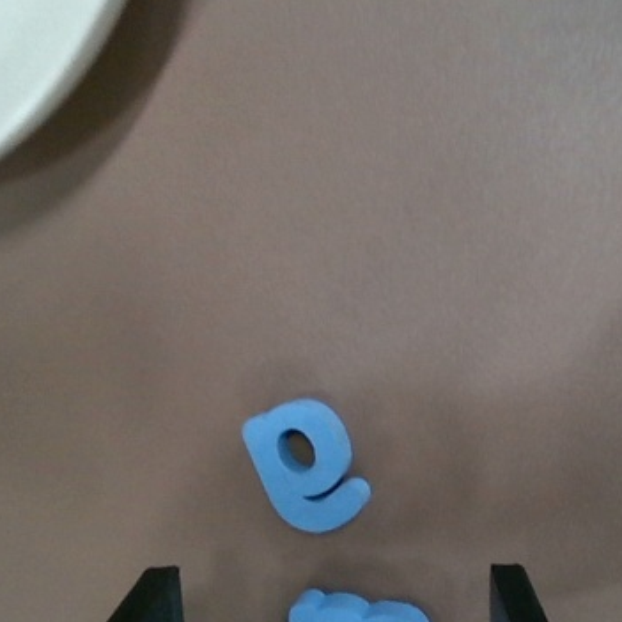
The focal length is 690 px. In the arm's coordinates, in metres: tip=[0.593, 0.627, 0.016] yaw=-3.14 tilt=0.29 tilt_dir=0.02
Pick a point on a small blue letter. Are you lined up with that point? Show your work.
Small blue letter: pixel (314, 498)
Where the gripper would land: (353, 564)
Offset right in the image: about -0.008 m
Offset up in the image: about 0.020 m
Image right, in the arm's axes = (cos(yaw), sin(yaw)) = (cos(-3.14), sin(-3.14)) = (-1.000, -0.002)
Image up, in the arm's axes = (-sin(yaw), cos(yaw)) = (0.002, -1.000)
Move = offset right * image right + offset up * image up = -0.008 * (-1.000, -0.002) + 0.020 * (0.002, -1.000) = (0.008, -0.020) m
Goal = tip + move = (0.593, 0.627) + (0.008, -0.020) = (0.601, 0.607) m
Distance to move = sqrt(0.008^2 + (-0.020)^2) = 0.022 m
Lined up (within 0.02 m)? 0.022 >= 0.02, so no
